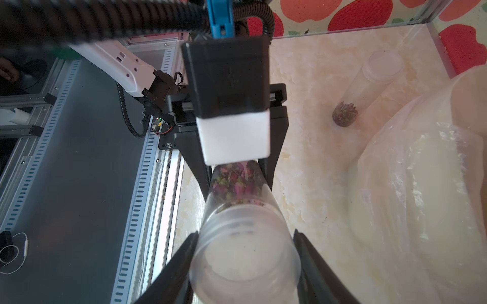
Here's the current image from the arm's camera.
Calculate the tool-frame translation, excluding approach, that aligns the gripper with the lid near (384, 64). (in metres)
Right: 0.228 metres, then up: 0.075 metres
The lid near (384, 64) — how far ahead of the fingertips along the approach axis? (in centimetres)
24.7 centimetres
